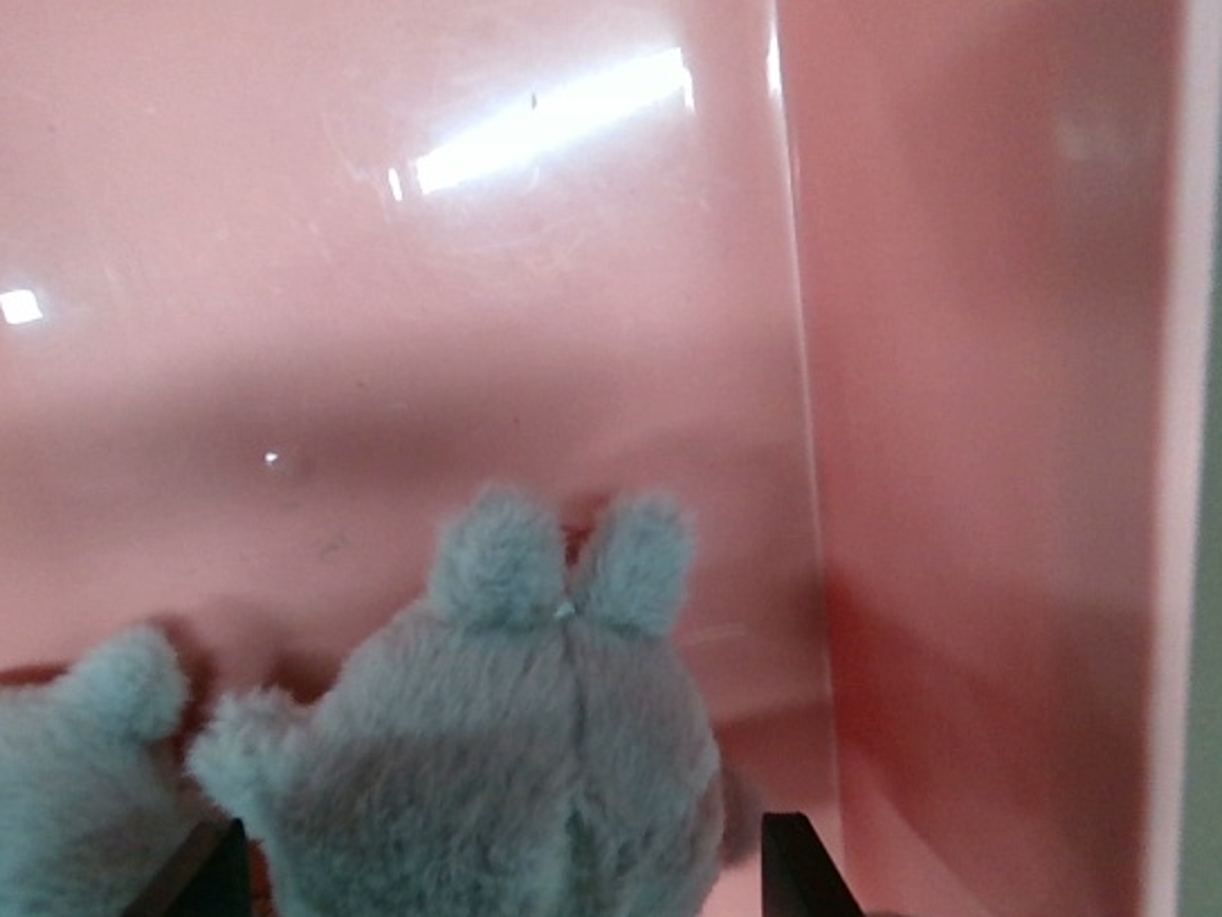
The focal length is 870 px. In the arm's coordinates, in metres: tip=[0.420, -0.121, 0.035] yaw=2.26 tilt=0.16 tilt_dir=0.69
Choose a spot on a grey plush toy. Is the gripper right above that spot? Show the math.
Grey plush toy: pixel (490, 781)
Going straight down, the gripper lands at: (504, 832)
Gap right in the image ~ 0.000 m
Gap up in the image ~ 0.025 m
Image right, in the arm's axes = (cos(yaw), sin(yaw)) = (cos(2.26), sin(2.26)) = (-0.636, 0.772)
Image up, in the arm's axes = (-sin(yaw), cos(yaw)) = (-0.772, -0.636)
Move = gap right * image right + gap up * image up = 0.000 * (-0.636, 0.772) + 0.025 * (-0.772, -0.636) = (-0.019, -0.016) m
Goal = tip + move = (0.420, -0.121) + (-0.019, -0.016) = (0.401, -0.137) m
Length of the move = sqrt((-0.019)**2 + (-0.016)**2) = 0.025 m
Lined up (within 0.02 m)? 0.025 >= 0.02, so no
